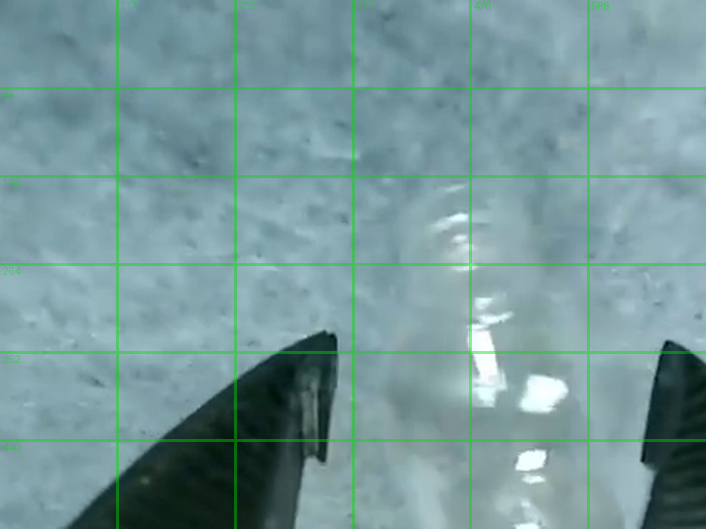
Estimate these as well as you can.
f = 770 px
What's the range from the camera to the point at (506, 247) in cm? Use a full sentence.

From the lens, the point at (506, 247) is about 13 cm away.

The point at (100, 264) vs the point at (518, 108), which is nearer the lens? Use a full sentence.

Between the point at (518, 108) and the point at (100, 264), the nearer to the camera turns out to be the point at (518, 108).

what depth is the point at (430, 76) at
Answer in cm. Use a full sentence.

The estimated depth of the point at (430, 76) from the camera is 12 cm.

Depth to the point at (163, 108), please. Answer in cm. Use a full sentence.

In this image, the depth of the point at (163, 108) is roughly 13 cm.

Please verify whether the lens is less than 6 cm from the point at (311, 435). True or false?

False

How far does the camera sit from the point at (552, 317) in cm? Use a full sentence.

The point at (552, 317) lies at roughly 14 cm from the camera.

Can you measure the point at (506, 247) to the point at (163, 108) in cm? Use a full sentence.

Going straight from the point at (506, 247) to the point at (163, 108) covers 6 cm.

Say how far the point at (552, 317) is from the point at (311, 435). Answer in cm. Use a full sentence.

The real-world distance between the point at (552, 317) and the point at (311, 435) is approximately 5 cm.

